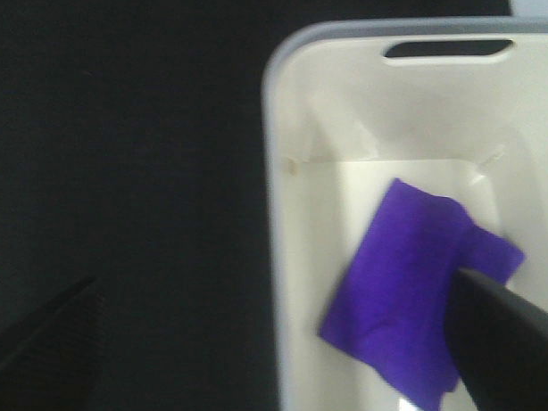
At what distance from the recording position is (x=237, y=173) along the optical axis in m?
0.45

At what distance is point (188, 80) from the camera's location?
18.54 inches

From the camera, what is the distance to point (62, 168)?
0.45 metres

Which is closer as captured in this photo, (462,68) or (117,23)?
(462,68)

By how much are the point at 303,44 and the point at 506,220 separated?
28.7 centimetres

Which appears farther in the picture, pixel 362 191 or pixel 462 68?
pixel 362 191

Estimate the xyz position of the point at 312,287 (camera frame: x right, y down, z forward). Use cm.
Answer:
(3.7, 7.9, 43.1)

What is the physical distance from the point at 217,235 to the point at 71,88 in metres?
0.22

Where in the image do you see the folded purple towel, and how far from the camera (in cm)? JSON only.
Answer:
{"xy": [409, 300], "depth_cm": 42.2}

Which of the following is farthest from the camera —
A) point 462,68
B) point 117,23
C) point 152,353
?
point 117,23

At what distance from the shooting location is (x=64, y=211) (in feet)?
1.44

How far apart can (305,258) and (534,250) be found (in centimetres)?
20.5

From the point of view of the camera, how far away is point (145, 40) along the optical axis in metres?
0.48

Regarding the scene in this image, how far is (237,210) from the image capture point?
1.459 feet

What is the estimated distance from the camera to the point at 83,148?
452mm

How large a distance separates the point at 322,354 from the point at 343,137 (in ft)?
0.66

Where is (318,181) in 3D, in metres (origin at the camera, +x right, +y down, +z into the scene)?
(0.045, -0.024, 0.450)

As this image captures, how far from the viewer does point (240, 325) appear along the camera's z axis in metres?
0.42
